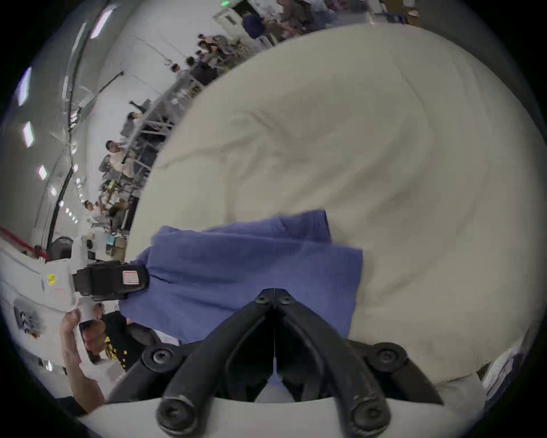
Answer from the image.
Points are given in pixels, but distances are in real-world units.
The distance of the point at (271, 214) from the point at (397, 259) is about seventeen centimetres.
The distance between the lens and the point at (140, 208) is sixty-eight centimetres.
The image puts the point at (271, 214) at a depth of twenty-three centimetres.
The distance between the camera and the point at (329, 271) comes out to thirteen centimetres.
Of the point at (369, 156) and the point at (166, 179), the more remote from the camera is the point at (166, 179).
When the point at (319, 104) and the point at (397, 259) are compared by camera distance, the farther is the point at (319, 104).
